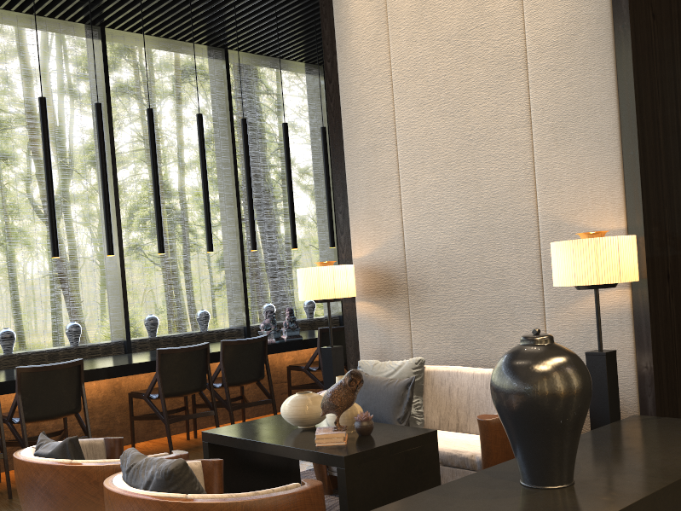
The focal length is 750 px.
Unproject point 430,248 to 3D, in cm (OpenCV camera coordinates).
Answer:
(55, -4, 462)

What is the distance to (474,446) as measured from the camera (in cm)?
371

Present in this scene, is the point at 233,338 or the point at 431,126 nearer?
the point at 431,126

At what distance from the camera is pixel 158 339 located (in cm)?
781

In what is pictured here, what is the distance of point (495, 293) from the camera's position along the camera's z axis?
4289 millimetres

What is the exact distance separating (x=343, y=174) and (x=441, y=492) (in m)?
3.10

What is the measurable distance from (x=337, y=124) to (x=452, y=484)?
322cm

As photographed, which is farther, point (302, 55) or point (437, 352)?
point (302, 55)

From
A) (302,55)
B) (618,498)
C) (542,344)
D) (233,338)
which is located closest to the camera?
(618,498)

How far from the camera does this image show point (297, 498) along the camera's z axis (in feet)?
7.70

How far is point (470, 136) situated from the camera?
14.4ft

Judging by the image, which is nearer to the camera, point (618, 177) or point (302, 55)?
point (618, 177)

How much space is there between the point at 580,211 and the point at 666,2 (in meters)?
1.14

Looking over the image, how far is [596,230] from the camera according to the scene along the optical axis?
12.6ft

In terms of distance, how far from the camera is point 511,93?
4186mm

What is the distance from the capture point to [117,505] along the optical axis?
2334 millimetres

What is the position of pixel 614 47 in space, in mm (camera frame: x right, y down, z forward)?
(1319, -1000, 3769)

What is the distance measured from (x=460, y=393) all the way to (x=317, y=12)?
492 centimetres

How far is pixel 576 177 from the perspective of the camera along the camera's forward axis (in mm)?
3919

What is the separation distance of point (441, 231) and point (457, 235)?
12 centimetres

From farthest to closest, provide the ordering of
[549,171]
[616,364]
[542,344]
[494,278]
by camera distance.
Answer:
[494,278] > [549,171] > [616,364] > [542,344]

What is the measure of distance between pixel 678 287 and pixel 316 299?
80.8 inches

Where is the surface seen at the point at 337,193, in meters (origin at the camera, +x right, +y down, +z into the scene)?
(-0.02, -0.42, 5.19)
